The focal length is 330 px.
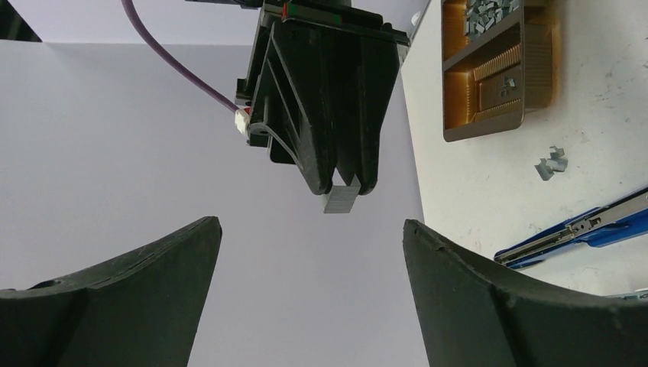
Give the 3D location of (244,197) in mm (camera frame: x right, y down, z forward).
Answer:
(-174, 23, 745)

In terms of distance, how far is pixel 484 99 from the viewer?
508mm

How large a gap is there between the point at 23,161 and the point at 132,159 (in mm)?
234

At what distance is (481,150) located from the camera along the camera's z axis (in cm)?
52.5

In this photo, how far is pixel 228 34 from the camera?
827 mm

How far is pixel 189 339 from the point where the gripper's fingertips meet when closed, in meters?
0.07

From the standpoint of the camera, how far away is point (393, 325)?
2.273ft

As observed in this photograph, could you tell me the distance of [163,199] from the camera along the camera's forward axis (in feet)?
2.40

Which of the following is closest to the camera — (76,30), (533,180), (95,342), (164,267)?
(95,342)

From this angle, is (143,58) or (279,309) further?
(143,58)

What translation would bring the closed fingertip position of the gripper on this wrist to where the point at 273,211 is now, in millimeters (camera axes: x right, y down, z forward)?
(-102, 36, 591)

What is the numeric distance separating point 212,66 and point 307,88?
2.592 feet

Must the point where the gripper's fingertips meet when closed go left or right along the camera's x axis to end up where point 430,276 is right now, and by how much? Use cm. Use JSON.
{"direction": "right", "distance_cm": 4.1}

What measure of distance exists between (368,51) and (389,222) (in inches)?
24.86

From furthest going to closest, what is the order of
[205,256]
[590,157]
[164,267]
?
[590,157], [205,256], [164,267]

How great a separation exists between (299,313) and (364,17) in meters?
0.62

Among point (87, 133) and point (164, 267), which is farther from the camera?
point (87, 133)

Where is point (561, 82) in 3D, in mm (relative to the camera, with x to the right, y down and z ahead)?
(265, -117, 362)

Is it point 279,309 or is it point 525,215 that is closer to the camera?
point 525,215

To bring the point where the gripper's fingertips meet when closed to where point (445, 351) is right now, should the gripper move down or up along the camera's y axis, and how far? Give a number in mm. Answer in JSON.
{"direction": "down", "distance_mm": 32}

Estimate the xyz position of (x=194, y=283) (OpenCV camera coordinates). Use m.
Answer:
(-0.046, 0.035, 0.120)

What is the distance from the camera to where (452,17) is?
0.53m

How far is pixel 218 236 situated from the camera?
0.15 metres

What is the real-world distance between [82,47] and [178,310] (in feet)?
3.29

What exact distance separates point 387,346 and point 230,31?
32.14 inches

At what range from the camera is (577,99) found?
13.46 inches

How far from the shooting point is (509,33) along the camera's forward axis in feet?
1.28
